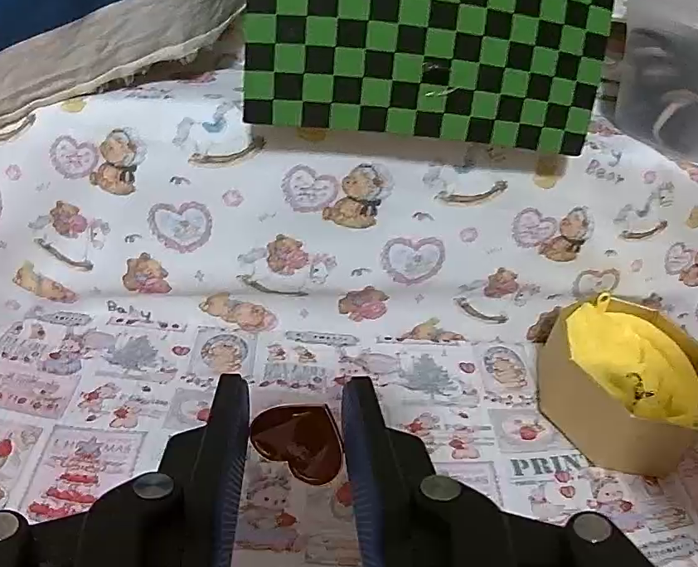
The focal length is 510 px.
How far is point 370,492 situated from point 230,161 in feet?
0.67

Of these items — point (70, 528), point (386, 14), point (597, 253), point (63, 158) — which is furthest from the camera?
point (597, 253)

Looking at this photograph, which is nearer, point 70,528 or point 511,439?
point 70,528

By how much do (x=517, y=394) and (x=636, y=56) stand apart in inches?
9.28

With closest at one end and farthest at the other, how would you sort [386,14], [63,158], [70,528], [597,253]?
1. [70,528]
2. [386,14]
3. [63,158]
4. [597,253]

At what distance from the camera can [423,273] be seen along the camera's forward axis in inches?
11.62

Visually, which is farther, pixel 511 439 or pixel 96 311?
pixel 96 311

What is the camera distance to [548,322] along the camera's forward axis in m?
0.33

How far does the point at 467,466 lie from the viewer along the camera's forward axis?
0.24 meters

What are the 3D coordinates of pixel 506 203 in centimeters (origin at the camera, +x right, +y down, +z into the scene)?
(8.9, -4.4, 27.4)

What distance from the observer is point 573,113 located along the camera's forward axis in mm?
227

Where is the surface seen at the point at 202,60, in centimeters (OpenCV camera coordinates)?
(-8.6, -13.4, 27.6)

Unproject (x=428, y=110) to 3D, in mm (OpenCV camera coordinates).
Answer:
(38, -79, 223)

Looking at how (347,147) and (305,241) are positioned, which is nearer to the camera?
(347,147)

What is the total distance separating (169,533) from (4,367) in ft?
0.82

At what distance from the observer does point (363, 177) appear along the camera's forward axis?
26.0 centimetres

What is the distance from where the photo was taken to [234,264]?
0.28 m

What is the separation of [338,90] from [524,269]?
0.16m

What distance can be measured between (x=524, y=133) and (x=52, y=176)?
0.25m

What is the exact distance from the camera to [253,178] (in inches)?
10.07

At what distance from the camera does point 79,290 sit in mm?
289

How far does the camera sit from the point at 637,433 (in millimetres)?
228

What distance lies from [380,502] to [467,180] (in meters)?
0.21
